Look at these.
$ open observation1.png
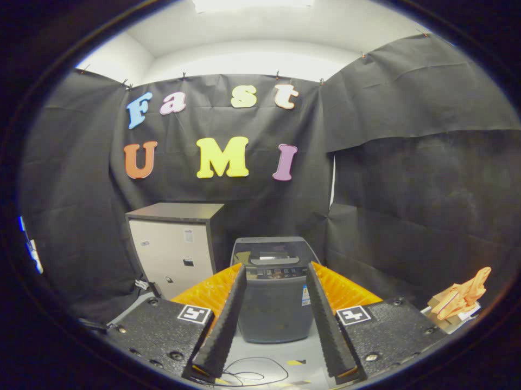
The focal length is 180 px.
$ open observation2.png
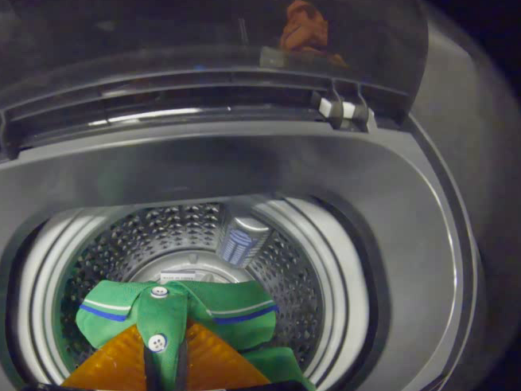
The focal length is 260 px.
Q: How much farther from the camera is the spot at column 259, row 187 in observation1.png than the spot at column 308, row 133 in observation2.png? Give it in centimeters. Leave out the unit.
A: 109.2
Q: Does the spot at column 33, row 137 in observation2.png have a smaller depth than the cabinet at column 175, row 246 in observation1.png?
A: Yes.
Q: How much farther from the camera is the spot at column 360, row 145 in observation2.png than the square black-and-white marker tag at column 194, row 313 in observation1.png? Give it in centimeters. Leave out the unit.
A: 8.4
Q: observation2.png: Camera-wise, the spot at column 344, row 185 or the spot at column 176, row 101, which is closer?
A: spot at column 176, row 101
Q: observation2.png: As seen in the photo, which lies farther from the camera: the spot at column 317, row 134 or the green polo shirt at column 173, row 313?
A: spot at column 317, row 134
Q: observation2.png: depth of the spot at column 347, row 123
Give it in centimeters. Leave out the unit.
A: 15.6
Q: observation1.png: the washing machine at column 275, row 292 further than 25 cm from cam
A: Yes.
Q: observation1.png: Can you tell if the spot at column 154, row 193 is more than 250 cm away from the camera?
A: No.
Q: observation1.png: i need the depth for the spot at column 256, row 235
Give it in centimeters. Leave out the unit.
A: 130.7
